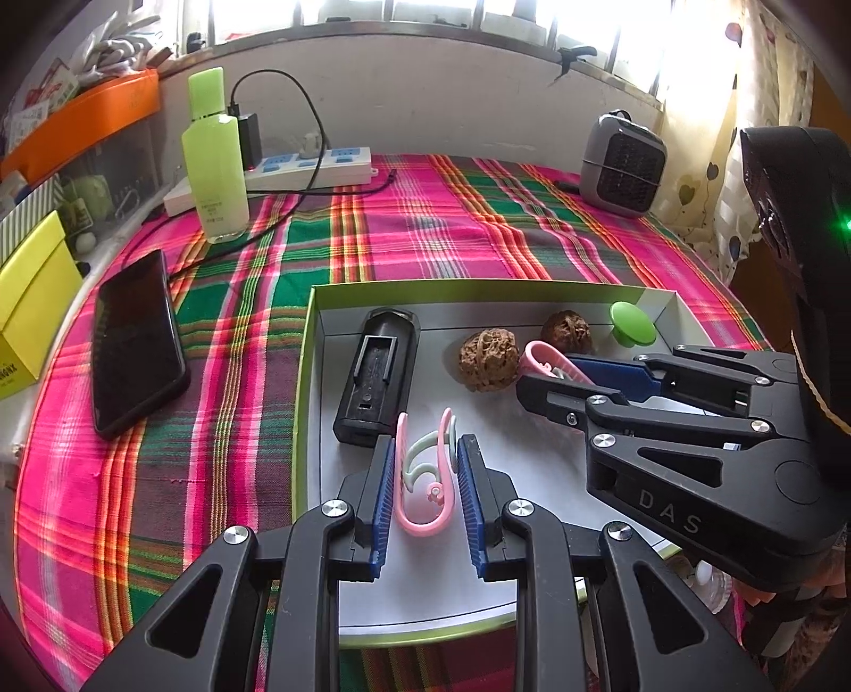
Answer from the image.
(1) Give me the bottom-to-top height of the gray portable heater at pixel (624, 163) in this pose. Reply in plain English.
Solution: It stands 123 millimeters high.
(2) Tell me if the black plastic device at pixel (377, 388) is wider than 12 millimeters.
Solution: yep
